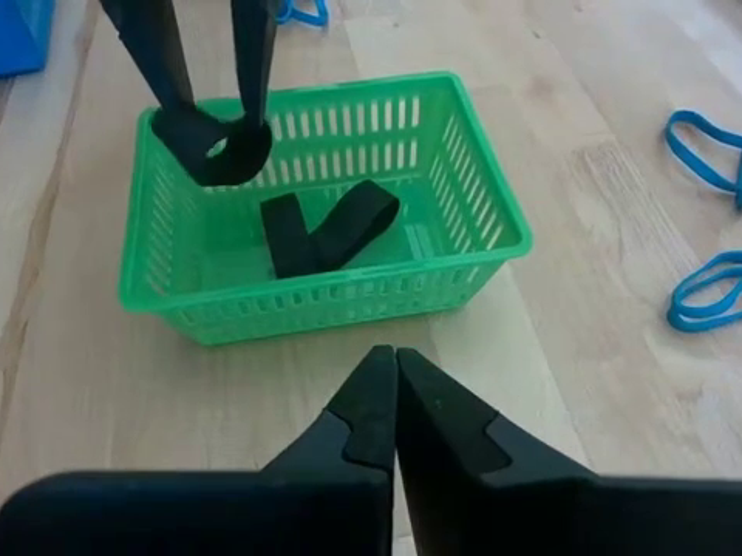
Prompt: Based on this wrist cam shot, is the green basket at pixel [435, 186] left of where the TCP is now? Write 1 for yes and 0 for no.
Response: 0

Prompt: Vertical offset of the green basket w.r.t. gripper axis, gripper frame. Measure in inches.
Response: 0.4 up

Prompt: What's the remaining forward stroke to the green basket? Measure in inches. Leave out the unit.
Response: 6.5

